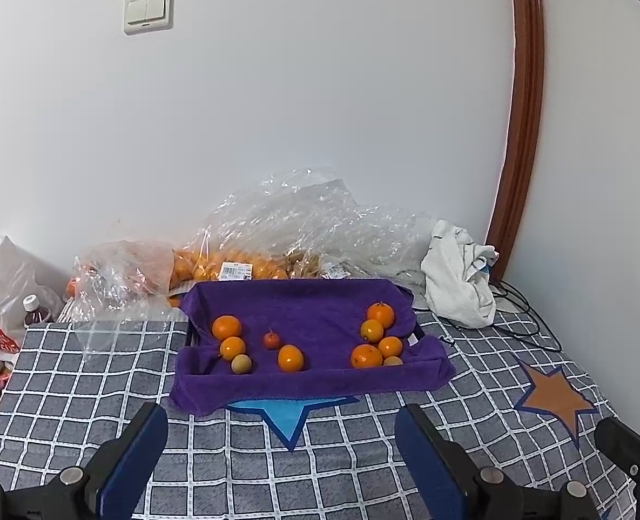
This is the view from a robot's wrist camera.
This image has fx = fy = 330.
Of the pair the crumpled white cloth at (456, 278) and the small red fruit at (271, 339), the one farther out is the crumpled white cloth.
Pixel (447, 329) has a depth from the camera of 525 mm.
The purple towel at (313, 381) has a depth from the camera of 363 mm.
